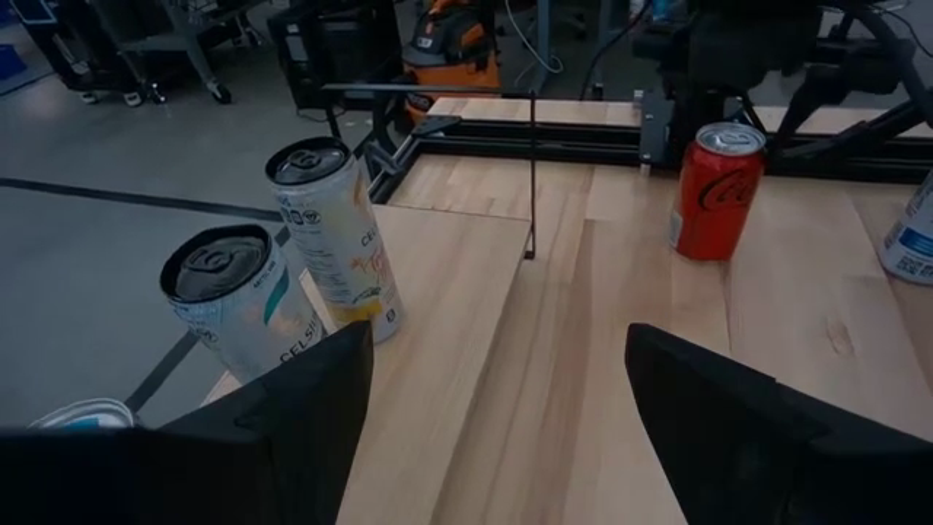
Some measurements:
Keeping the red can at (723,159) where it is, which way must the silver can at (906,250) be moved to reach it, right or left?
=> left
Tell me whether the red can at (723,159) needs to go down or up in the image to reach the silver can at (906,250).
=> down
